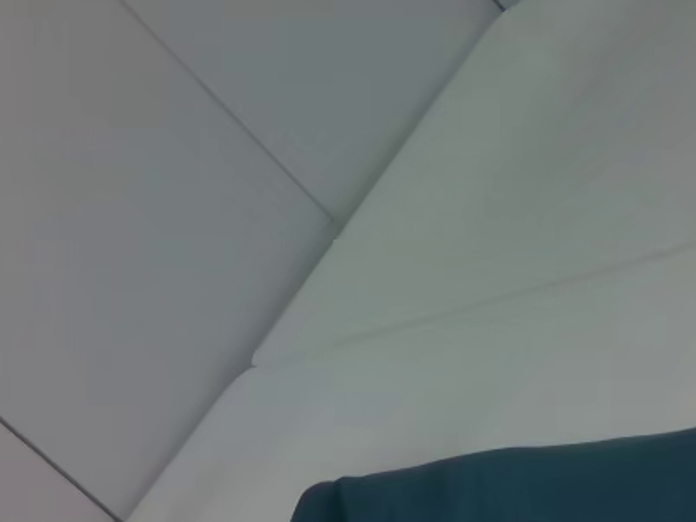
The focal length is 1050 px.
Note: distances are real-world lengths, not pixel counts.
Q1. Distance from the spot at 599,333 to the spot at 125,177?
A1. About 576 mm

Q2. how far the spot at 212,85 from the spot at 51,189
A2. About 210 mm

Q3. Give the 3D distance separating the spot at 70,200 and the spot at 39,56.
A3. About 142 mm

